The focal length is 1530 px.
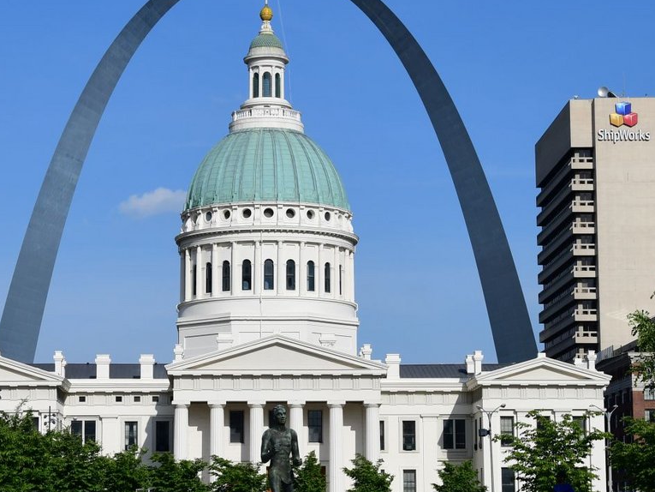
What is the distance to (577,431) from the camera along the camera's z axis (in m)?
77.9

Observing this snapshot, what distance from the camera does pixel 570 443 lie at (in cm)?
8000

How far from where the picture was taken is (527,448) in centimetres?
7775

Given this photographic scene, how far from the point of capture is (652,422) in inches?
3102

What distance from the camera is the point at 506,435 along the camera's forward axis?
77352 millimetres

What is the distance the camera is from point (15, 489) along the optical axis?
76.0 m

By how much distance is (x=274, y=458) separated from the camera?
47689 millimetres
